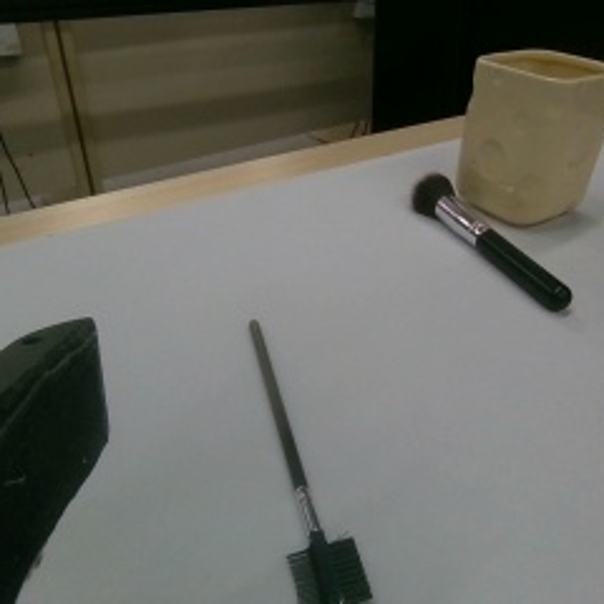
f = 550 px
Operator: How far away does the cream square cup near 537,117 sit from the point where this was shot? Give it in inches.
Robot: 14.3 inches
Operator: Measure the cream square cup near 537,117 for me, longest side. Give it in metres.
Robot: 0.137 metres
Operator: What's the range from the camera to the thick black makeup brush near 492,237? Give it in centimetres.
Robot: 36.9 centimetres
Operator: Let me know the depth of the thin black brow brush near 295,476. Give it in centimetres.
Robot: 22.7 centimetres
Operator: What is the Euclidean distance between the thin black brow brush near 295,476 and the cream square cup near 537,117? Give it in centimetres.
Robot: 28.7 centimetres
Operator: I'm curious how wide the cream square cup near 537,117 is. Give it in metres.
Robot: 0.095 metres
